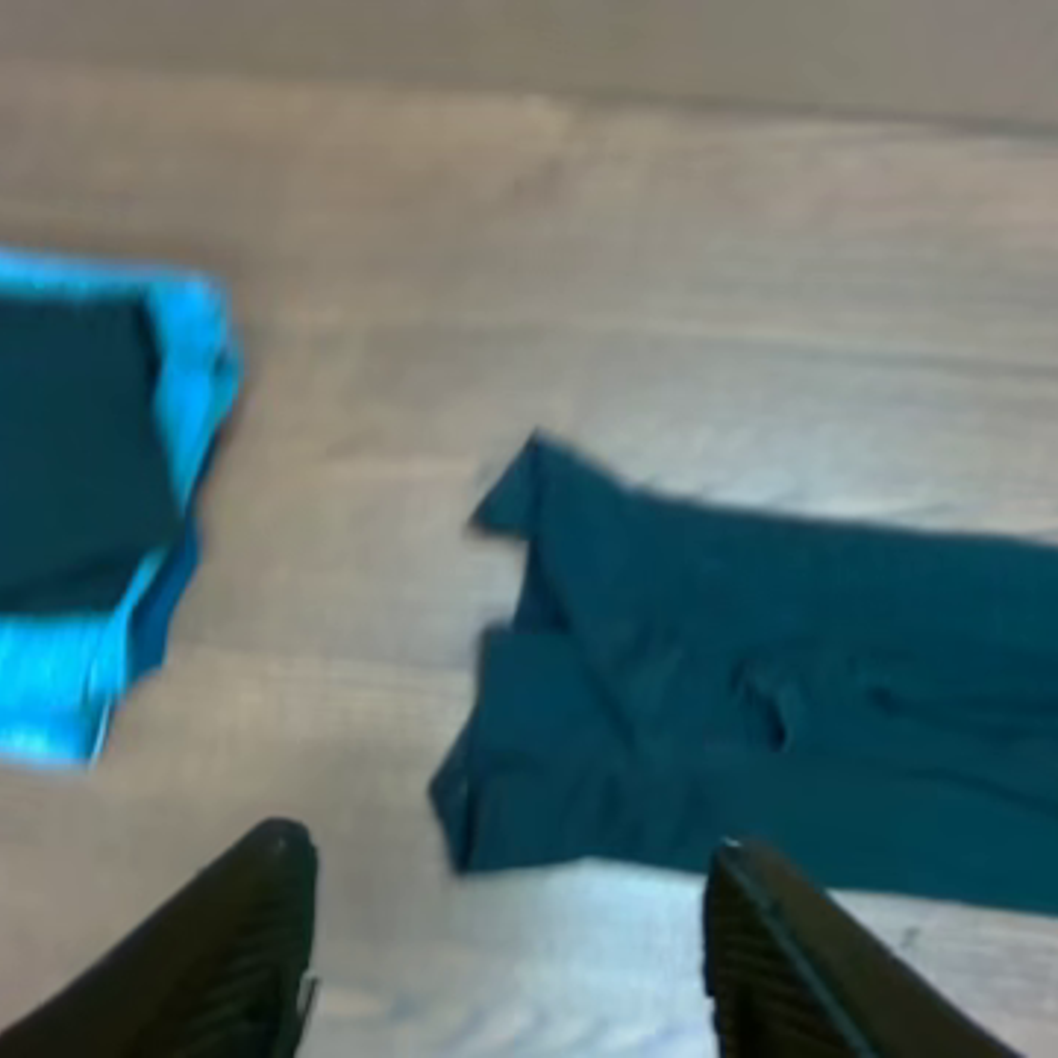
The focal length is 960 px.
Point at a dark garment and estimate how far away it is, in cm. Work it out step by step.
Pixel: (1015, 724)
Endpoints: (941, 897), (975, 540)
Size in pixels = √((975 - 941)² + (897 - 540)²) = 359 px
Actual size ≈ 19.0 cm
Distance from the camera = focal length · actual size / size in pixels = 960 · 19.0 / 359 = 50.8 cm
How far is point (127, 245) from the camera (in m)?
0.587
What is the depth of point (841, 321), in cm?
57.0
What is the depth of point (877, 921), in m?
0.482
